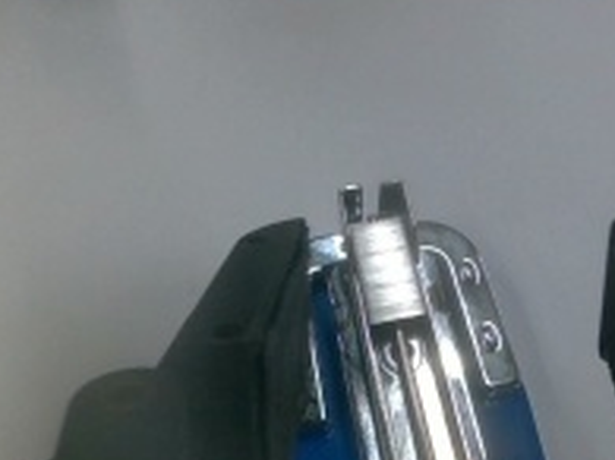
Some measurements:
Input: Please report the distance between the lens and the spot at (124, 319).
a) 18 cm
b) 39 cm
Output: a
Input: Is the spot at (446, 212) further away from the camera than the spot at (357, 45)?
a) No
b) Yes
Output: a
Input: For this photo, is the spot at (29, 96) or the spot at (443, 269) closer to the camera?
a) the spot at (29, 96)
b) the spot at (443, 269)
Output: b
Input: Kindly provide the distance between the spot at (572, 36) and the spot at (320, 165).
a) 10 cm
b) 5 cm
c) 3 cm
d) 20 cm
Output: a
